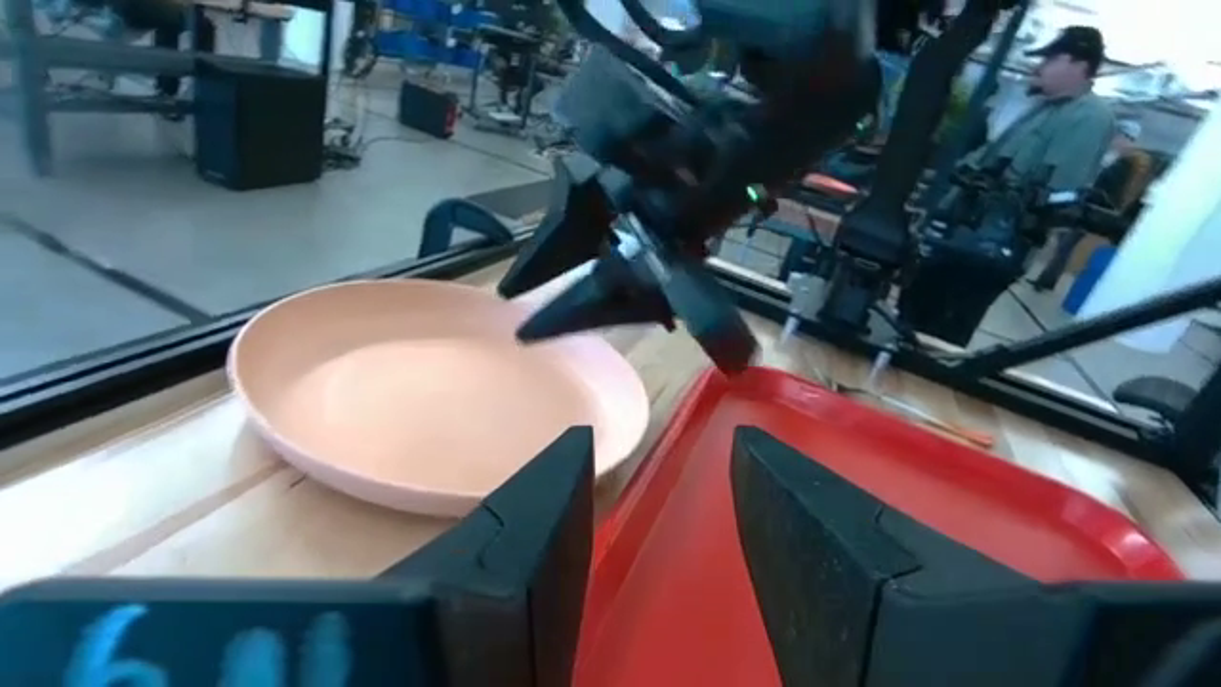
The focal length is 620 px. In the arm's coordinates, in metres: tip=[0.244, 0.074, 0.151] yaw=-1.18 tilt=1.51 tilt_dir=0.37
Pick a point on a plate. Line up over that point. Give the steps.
Plate: at (422, 390)
Where the gripper would land: below the picture
Gap right in the picture ≈ -0.102 m
Gap up in the picture ≈ 0.279 m
Picture right, in the arm's axes = (cos(yaw), sin(yaw)) = (cos(-1.18), sin(-1.18)) = (0.381, -0.925)
Picture up, in the arm's axes = (-sin(yaw), cos(yaw)) = (0.925, 0.381)
Move = gap right * picture right + gap up * picture up = -0.102 * (0.381, -0.925) + 0.279 * (0.925, 0.381) = (0.219, 0.201) m
New position = tip + move = (0.244, 0.074) + (0.219, 0.201) = (0.463, 0.275) m
Distance to move = sqrt(0.219^2 + 0.201^2) = 0.297 m
Already lined up (within 0.02 m)? 0.297 >= 0.02, so no
